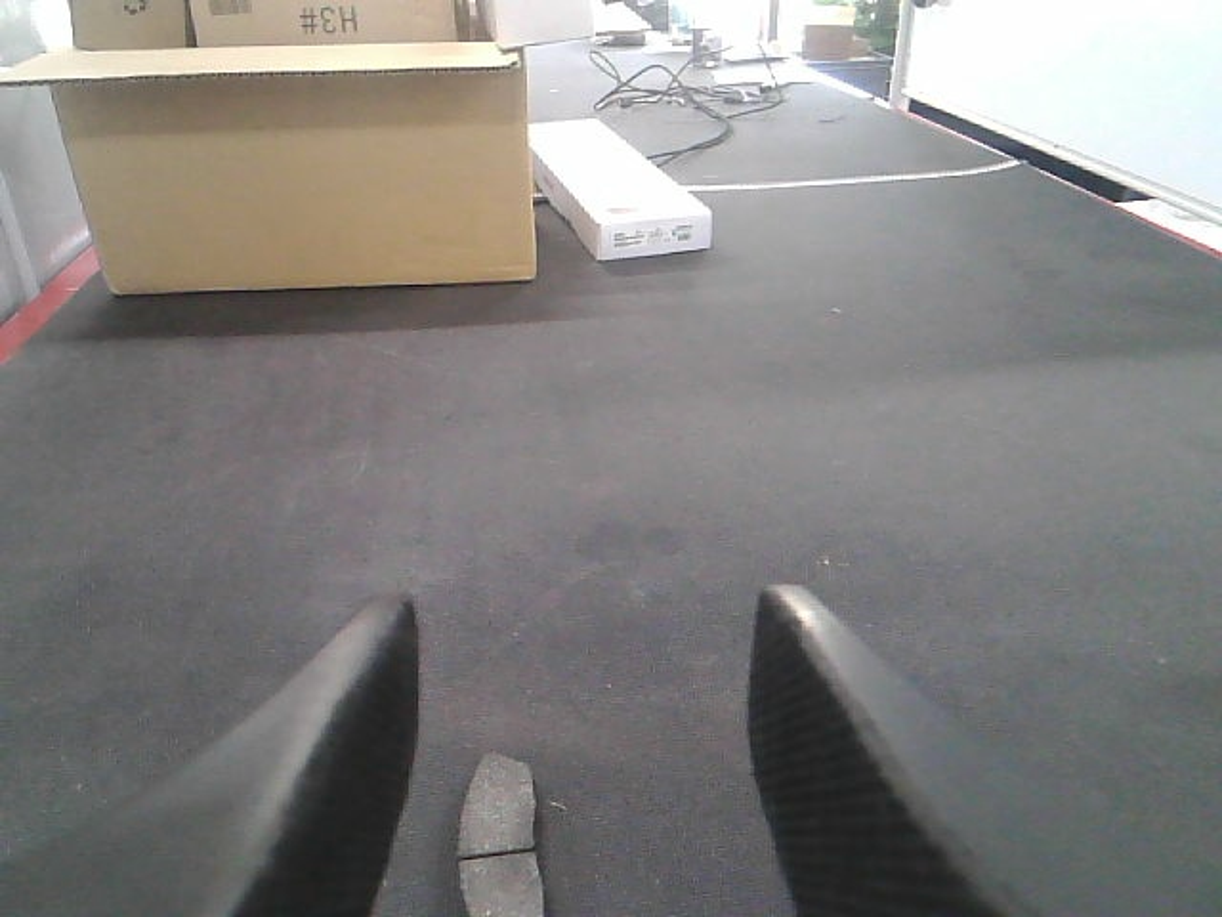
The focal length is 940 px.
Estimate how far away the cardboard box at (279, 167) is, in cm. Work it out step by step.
Physical span ≈ 44.1 cm
Edges: (75, 172), (528, 161)
Span in the image = √((528 − 75)² + (172 − 161)²) = 453 px
Distance = focal length × physical span / span in the image = 940 × 44.1 / 453 = 91.5 cm
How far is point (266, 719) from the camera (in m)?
0.090
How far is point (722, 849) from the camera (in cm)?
40.5
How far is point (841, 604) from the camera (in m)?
0.540
